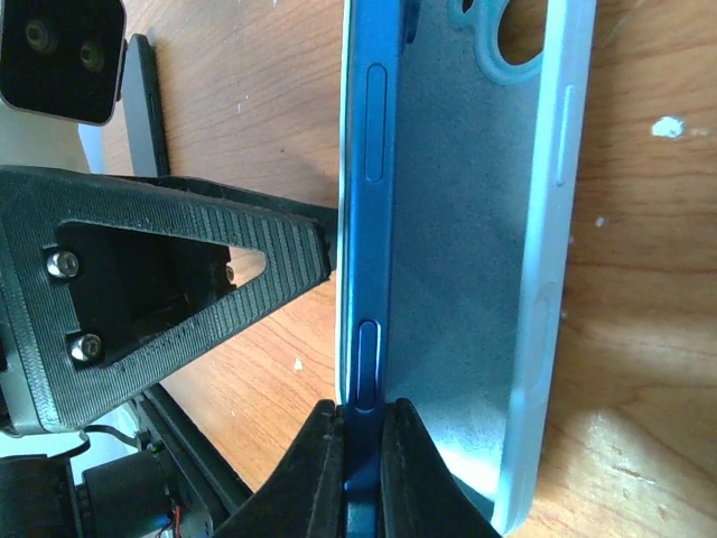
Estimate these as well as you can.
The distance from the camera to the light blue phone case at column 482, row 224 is 10.9 centimetres.
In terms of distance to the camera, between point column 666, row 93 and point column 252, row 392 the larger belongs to point column 252, row 392.
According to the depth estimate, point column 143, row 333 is 14.2 centimetres from the camera.
